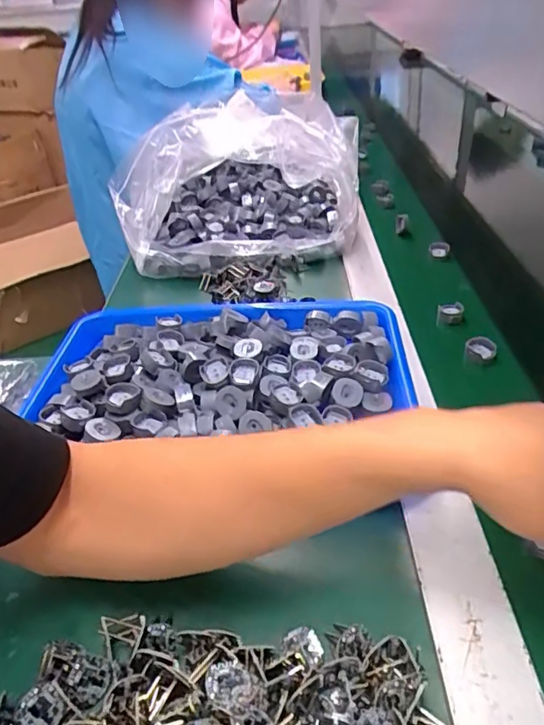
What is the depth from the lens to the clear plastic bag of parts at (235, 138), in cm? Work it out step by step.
Edges: (111, 184), (359, 184)
Physical size parallel to the image plane ≈ 35.8 cm
Size in the image = 359 − 111 = 248 px
Focal length ≈ 540 px
Depth = focal length × physical size ÷ size in the image = 540 × 35.8 ÷ 248 = 78.0 cm
